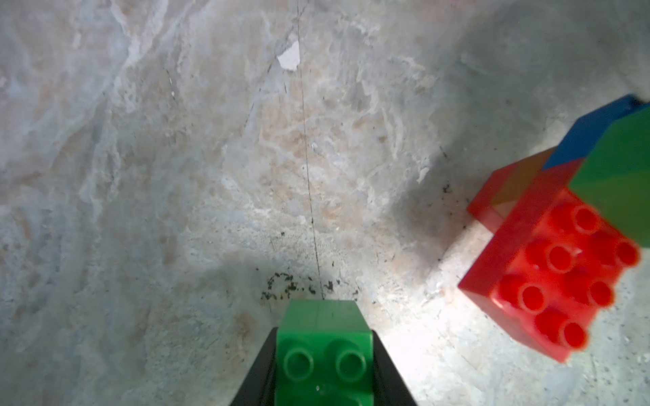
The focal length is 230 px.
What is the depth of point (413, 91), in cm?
14.9
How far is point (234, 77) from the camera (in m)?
0.151
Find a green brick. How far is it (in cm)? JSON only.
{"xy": [323, 350], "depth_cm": 7.6}
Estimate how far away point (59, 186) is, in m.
0.141
